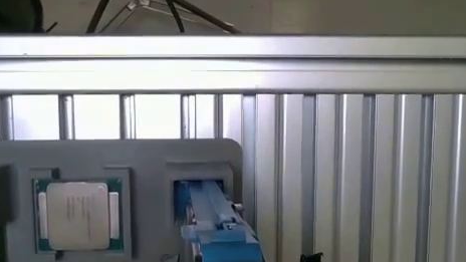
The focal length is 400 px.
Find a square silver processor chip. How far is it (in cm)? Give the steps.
Pixel: (78, 221)
Endpoints: (78, 182), (78, 249)
Size in pixels = 249 - 182 = 67 px
Actual size: about 4.2 cm
Depth = focal length * actual size / size in pixels = 400 * 4.2 / 67 = 25.1 cm
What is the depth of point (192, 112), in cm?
26.6
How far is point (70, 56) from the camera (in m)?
0.256
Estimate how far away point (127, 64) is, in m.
0.259
